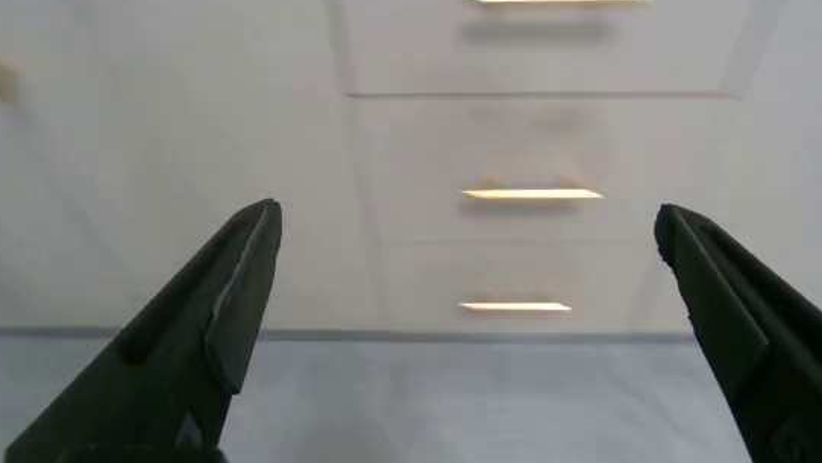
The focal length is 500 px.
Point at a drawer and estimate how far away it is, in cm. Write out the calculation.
Position in the image: (436, 44)
Edges: (346, 25), (743, 25)
Span in the image = 743 - 346 = 397 px
Physical span ≈ 37.4 cm
Distance = focal length × physical span / span in the image = 500 × 37.4 / 397 = 47.1 cm
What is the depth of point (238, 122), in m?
0.551
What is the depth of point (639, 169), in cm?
59.1
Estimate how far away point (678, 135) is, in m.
0.556
